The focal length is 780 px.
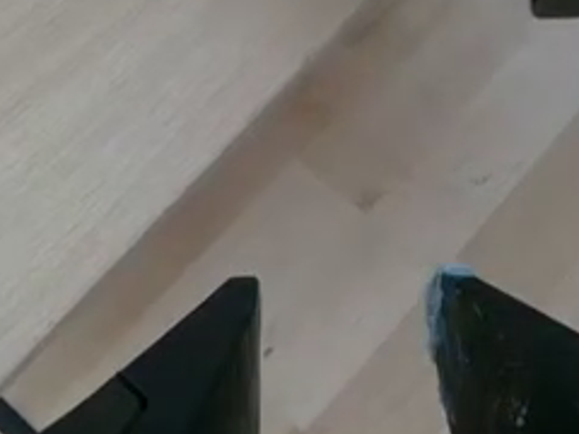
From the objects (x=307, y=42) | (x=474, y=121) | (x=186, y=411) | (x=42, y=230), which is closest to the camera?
(x=186, y=411)

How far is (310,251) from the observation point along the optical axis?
15.44 inches

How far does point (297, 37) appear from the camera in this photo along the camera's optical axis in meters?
0.26

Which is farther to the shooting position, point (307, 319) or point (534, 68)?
point (534, 68)

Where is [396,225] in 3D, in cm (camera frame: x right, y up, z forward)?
(5.4, -0.4, 39.8)

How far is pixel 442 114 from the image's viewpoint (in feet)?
1.36

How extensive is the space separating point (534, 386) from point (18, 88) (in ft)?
0.69

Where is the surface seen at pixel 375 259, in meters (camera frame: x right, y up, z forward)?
(0.042, -0.020, 0.394)

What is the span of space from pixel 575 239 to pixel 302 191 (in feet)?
0.47

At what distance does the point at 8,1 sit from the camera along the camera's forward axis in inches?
9.91

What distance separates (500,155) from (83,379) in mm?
238

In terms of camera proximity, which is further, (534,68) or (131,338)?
(534,68)

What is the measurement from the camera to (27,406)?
0.36m

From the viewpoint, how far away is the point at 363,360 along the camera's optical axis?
1.256 feet

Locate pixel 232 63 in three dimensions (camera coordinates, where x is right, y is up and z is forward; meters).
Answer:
(-0.019, 0.050, 0.254)

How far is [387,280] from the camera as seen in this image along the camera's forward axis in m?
0.39

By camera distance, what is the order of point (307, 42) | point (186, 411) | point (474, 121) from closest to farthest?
point (186, 411)
point (307, 42)
point (474, 121)

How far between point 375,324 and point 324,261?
39 millimetres

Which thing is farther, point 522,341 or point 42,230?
point 42,230

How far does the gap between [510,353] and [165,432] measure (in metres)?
0.04

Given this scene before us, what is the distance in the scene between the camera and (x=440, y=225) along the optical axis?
0.40 meters

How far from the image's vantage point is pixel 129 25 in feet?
0.83

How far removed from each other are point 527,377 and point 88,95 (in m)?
0.20
